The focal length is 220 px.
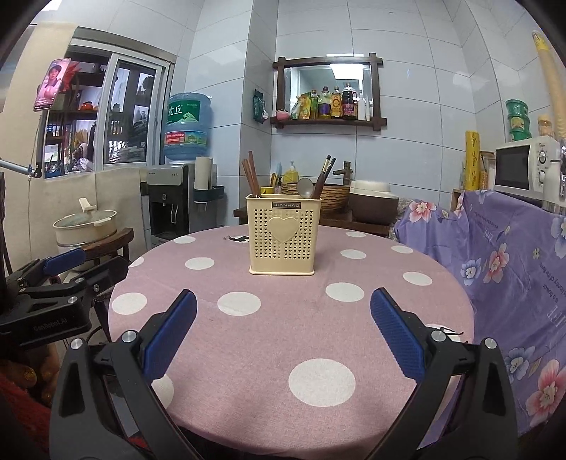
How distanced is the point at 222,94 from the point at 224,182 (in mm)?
549

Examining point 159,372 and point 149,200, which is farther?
point 149,200

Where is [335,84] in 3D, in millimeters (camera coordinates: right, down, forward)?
(356, -990, 1229)

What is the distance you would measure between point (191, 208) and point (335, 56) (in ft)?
4.62

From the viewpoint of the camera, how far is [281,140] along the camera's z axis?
4.756ft

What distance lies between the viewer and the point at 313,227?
413 millimetres

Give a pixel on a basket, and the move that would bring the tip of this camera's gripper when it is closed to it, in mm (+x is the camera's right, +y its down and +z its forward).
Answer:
(329, 198), offset (220, -180, 902)

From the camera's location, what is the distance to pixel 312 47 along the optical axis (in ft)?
3.91

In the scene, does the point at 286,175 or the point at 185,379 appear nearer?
the point at 185,379

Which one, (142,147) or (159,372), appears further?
(142,147)

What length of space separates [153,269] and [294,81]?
1.52 metres

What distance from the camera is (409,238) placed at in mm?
818

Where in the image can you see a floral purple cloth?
(513,255)

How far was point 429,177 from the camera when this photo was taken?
1151mm

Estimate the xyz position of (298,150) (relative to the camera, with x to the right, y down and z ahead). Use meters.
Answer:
(0.098, -0.530, 1.425)

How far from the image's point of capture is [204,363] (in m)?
0.20

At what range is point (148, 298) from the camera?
0.31 metres

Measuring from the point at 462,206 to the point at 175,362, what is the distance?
1.35 metres

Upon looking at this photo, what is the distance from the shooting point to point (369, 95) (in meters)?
1.17
